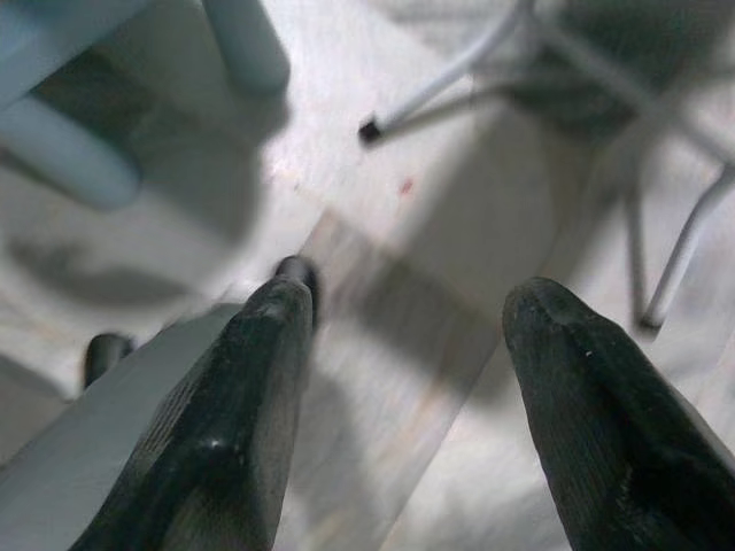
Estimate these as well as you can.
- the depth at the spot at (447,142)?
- Approx. 68.1 cm
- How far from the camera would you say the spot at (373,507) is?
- Approx. 64.9 cm
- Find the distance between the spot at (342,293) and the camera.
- Approx. 65.8 cm
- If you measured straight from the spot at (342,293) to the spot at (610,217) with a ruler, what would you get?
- Approx. 42.2 cm
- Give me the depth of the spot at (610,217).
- Approx. 69.6 cm
